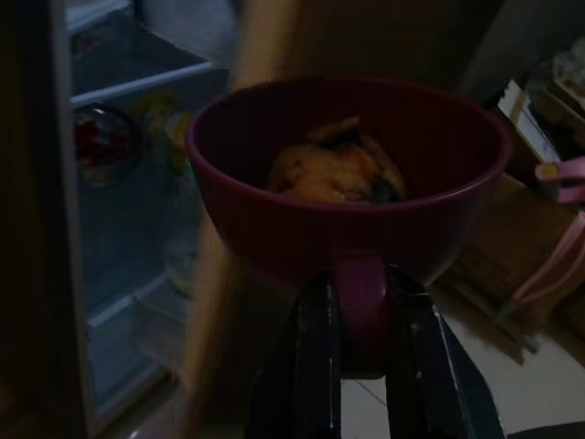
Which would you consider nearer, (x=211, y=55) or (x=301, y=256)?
(x=301, y=256)

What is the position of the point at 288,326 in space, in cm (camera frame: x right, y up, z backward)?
(-0.1, -1.9, -8.7)

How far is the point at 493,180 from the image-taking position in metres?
0.118

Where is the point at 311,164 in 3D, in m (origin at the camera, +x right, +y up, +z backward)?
(0.007, 0.020, -0.178)

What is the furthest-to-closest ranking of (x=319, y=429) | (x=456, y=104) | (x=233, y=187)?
(x=456, y=104)
(x=233, y=187)
(x=319, y=429)

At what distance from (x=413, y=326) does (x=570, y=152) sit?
1.081m

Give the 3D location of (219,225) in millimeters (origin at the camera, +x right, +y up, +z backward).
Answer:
(-21, -2, -141)

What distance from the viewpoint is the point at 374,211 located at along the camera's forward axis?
10.6 centimetres

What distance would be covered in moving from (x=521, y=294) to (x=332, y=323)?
1029mm

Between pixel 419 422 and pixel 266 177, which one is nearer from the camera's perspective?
pixel 419 422

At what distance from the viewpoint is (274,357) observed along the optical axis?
0.080 metres

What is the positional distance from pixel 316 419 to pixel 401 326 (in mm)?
25

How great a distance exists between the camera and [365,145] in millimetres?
179

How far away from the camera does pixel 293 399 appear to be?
0.230 feet

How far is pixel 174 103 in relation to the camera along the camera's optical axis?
0.657 meters

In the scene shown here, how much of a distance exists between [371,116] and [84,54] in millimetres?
466

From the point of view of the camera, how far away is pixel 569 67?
1.267 m

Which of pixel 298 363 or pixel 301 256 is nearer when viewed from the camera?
pixel 298 363

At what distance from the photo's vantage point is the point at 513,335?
1.053 m

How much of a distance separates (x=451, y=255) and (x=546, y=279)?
3.127 feet

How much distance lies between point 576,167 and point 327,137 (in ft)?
2.925

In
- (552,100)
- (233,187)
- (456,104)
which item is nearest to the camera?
(233,187)

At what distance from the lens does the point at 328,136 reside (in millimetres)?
186
